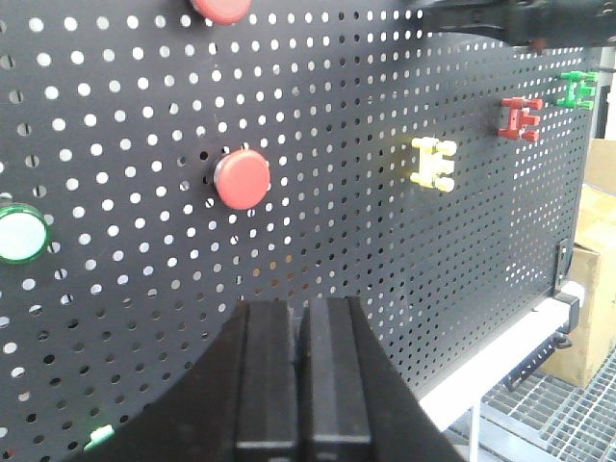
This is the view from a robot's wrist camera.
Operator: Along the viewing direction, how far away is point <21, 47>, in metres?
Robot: Around 0.231 meters
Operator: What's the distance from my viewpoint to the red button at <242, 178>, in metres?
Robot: Around 0.299 meters
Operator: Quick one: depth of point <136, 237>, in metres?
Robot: Around 0.288 meters
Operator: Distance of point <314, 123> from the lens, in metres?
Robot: Around 0.359 meters
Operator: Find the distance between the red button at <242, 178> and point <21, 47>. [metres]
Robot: Around 0.133 meters
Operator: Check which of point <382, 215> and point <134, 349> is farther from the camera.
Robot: Point <382, 215>
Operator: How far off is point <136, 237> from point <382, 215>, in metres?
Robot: Around 0.232 meters
